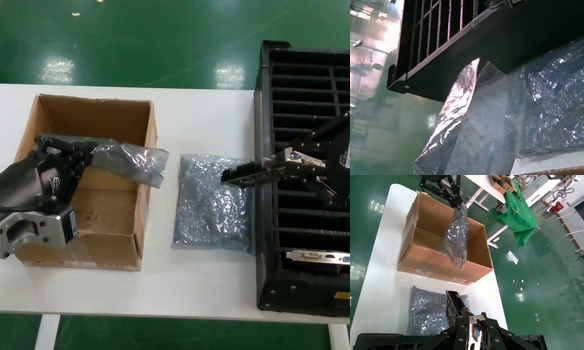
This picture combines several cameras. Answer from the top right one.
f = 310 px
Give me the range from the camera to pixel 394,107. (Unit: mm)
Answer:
Approx. 3424 mm
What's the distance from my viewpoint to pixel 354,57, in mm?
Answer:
Approx. 5530 mm
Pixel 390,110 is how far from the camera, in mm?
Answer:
Approx. 3472 mm
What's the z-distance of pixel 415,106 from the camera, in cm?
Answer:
Approx. 295.8 cm
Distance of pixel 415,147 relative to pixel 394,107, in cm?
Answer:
Approx. 85.9 cm
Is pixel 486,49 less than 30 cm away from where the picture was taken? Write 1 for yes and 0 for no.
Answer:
0
